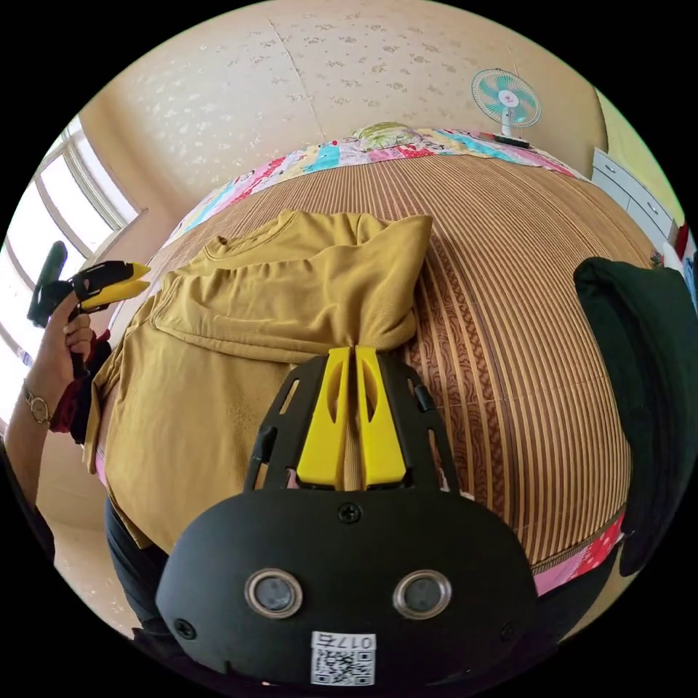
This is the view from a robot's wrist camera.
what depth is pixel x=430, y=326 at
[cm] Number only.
16.8

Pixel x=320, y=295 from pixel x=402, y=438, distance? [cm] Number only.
16.6

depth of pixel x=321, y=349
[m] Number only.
0.167

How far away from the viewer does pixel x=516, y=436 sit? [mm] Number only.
111

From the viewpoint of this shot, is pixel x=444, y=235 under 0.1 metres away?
no

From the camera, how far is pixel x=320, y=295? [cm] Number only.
19.9

